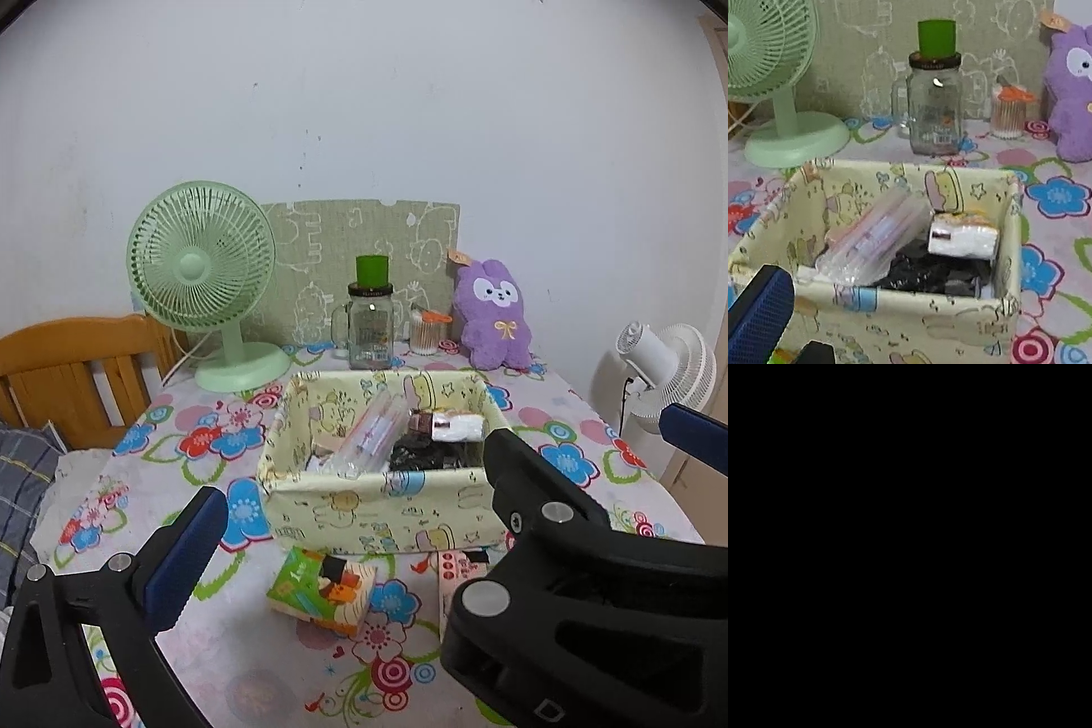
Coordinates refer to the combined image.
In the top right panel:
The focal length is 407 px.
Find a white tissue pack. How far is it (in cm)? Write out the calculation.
Location: (963, 238)
Endpoints: (929, 231), (998, 241)
Apparent size = √((998 - 929)² + (241 - 231)²) = 70 px
Actual size ≈ 5.1 cm
Distance from the camera = focal length · actual size / apparent size = 407 · 5.1 / 70 = 29.7 cm
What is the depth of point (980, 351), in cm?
23.8
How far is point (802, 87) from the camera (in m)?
0.69
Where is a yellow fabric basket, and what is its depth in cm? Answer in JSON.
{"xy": [900, 320], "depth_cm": 23.2}
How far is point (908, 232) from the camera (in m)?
0.33
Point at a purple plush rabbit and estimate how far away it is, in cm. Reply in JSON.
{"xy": [1090, 102], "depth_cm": 53.9}
